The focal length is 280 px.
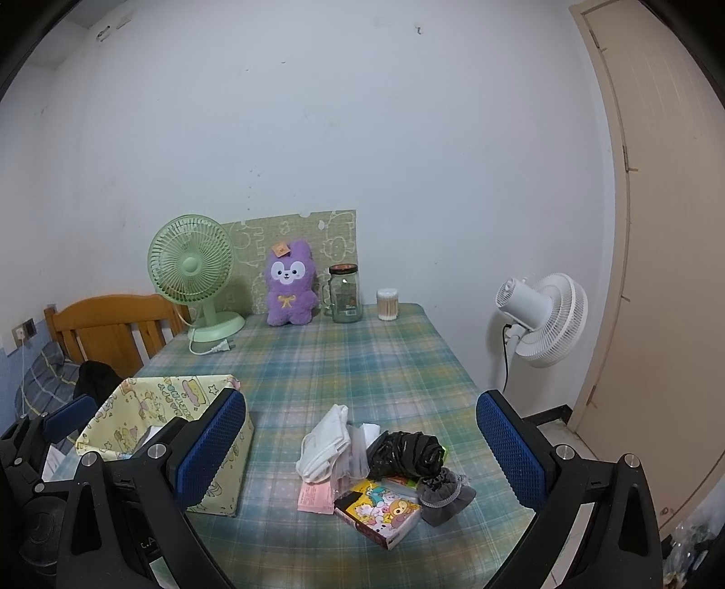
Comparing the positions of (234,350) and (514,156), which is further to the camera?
(514,156)

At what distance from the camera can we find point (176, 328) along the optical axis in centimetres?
76.4

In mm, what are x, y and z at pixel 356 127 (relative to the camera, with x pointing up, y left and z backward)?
(506, 9, -644)

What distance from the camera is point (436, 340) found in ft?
1.938

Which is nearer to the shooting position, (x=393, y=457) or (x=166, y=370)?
(x=393, y=457)

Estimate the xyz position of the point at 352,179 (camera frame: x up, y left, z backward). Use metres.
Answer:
(0.362, 0.021, -0.697)

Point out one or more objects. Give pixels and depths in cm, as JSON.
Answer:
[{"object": "white cloth", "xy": [324, 446], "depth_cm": 25.5}]

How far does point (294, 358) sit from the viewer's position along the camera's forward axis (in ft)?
1.823

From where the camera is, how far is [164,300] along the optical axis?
73.2 centimetres

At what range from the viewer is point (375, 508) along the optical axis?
8.58 inches

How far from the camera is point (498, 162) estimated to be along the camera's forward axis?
27.21 inches

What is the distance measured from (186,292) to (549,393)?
1431 mm

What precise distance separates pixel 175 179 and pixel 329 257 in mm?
550

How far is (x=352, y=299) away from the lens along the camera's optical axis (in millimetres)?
700

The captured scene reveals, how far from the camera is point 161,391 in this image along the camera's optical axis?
1.015 feet

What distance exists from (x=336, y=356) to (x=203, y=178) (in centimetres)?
63.7

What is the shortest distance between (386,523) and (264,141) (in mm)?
846

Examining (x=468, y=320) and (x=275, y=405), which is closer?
(x=275, y=405)
